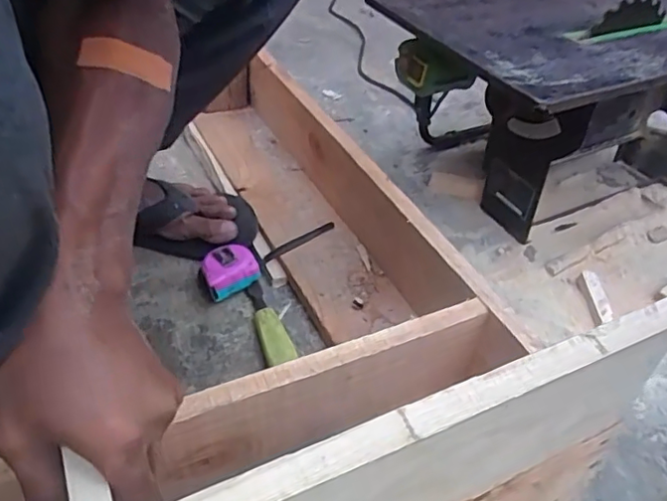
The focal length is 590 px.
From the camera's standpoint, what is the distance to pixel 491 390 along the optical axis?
0.283 meters

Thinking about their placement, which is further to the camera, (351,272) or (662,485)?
(351,272)

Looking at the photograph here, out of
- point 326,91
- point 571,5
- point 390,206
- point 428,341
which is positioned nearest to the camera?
point 428,341

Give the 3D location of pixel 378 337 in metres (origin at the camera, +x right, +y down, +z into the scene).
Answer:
(0.036, 0.070, 0.465)

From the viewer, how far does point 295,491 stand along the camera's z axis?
0.243 meters

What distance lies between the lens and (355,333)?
0.600 m

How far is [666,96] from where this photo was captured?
81.5cm

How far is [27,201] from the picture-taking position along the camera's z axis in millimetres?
221

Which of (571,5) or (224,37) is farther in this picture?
(571,5)

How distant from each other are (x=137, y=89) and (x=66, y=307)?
0.459 ft

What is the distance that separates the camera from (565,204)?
2.805ft

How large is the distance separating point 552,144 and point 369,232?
22.9 centimetres

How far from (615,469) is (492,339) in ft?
0.567

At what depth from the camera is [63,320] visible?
0.297m

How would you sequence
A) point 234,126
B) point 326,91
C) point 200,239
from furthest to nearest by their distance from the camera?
point 326,91
point 234,126
point 200,239

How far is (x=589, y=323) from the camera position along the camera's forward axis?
2.096 feet

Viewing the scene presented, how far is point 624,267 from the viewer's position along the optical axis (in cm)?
71.7

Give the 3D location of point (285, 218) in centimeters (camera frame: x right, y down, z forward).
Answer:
(-5.7, -3.9, 73.6)

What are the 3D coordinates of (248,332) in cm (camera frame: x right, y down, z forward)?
(-8.8, 8.6, 61.9)

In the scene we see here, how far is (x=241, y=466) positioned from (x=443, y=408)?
25.8 centimetres

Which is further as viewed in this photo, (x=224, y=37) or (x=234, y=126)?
(x=234, y=126)

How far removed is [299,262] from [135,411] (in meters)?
0.390

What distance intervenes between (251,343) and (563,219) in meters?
0.465
